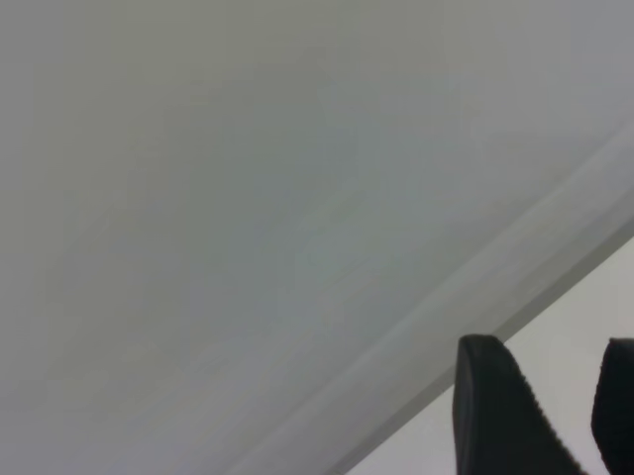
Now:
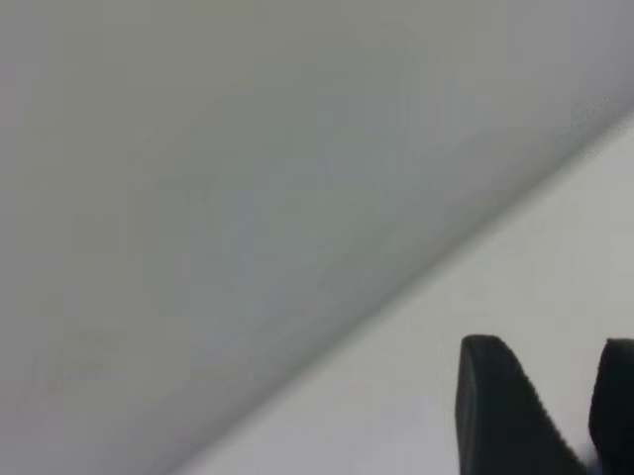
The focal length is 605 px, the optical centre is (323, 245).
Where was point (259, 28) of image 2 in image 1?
out of view
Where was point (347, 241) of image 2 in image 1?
[395, 279]
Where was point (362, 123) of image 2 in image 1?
[421, 116]
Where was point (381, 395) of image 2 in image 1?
out of view
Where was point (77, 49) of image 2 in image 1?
out of view
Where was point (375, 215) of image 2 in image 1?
[435, 244]
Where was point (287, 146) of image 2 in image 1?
[313, 149]
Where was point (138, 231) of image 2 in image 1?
[89, 270]
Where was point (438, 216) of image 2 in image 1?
[518, 244]
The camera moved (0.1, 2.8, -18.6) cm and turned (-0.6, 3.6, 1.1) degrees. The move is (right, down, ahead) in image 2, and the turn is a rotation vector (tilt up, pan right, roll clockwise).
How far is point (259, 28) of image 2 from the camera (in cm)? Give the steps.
In image 1: out of view, so can't triangulate
Depth by eye ≈ 50.9 cm
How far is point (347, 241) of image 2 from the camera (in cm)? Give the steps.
In image 1: (395, 279)
Lens distortion: small
Without the rotation = (395, 279) rotated by (0.6, -3.6, -1.1) degrees = (357, 271)
Parallax in y = 271 - 241 = 30 px
Pixels from centre = 271 - 245 = 26 px
Depth = (focal length · move down - pixels from centre · move ahead) / parallax = (605 · 2.8 - 26 · (-18.6)) / 30 = (1694 - (-483.6)) / 30 = 2177.6 / 30 = 72.6 cm
